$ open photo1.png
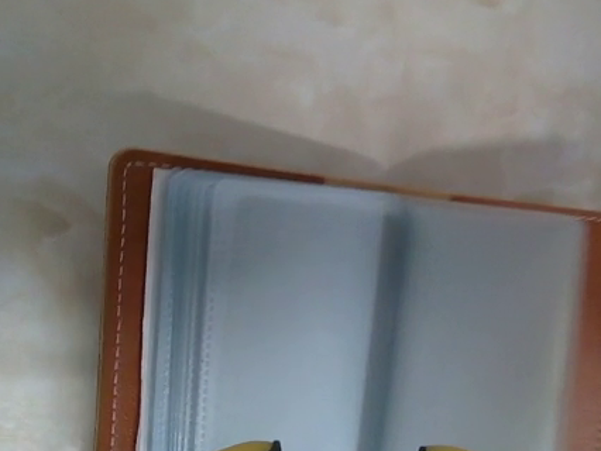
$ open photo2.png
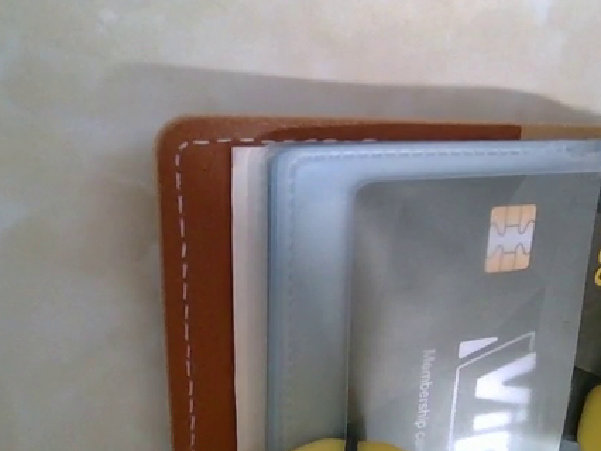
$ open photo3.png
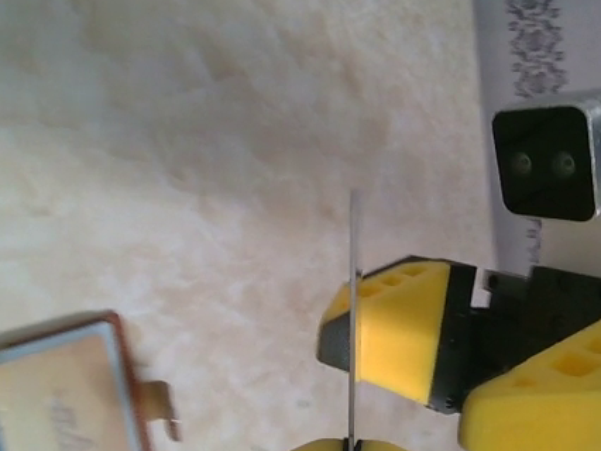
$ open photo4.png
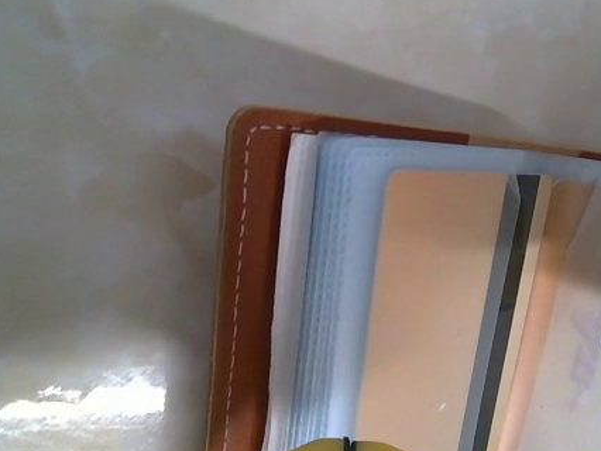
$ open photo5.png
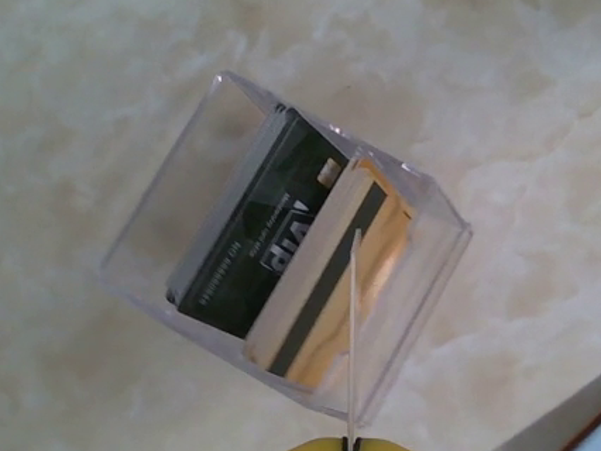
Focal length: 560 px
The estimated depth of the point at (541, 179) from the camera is 254 mm.
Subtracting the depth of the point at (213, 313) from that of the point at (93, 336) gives 73 mm.
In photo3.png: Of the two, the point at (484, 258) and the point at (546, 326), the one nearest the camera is the point at (546, 326).
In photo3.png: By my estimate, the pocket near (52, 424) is 249 mm from the camera.
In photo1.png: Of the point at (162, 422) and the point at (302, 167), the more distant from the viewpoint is the point at (302, 167).
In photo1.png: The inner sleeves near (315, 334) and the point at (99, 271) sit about 55 mm from each other.
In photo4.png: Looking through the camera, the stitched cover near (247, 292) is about 98 mm away.
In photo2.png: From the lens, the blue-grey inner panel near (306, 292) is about 80 mm away.
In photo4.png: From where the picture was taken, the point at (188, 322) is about 117 mm away.
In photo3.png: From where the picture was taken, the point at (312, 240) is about 432 mm away.
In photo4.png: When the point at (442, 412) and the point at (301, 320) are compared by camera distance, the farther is the point at (442, 412).
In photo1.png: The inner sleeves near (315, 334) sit 139 mm from the camera.
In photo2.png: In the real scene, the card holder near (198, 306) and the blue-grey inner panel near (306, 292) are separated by 16 mm, point to point.
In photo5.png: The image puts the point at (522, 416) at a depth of 226 mm.
